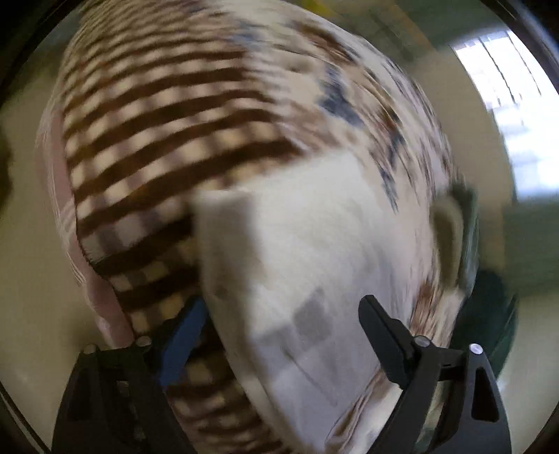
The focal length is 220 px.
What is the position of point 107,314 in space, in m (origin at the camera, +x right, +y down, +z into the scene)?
(-0.109, 0.049, 0.092)

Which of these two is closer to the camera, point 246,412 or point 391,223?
point 246,412

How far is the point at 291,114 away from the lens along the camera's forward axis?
189 mm

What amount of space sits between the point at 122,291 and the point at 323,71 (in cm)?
34.6

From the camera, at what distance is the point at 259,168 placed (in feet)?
0.538

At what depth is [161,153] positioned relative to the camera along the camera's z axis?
120 mm

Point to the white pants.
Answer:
[314, 251]

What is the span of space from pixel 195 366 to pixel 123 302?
2.63 inches

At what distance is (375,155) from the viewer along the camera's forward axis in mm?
287

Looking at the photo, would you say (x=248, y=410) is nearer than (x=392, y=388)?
Yes

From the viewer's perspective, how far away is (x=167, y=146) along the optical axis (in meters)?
0.122

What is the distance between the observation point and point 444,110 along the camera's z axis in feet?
3.807

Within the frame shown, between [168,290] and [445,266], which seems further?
[445,266]

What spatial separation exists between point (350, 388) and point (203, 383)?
0.545 feet

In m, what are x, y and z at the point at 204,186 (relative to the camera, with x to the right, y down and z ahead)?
(-0.054, -0.033, 0.137)

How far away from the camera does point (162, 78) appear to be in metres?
0.117

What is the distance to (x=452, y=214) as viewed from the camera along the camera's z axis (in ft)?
1.429

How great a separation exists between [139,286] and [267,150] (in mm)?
142
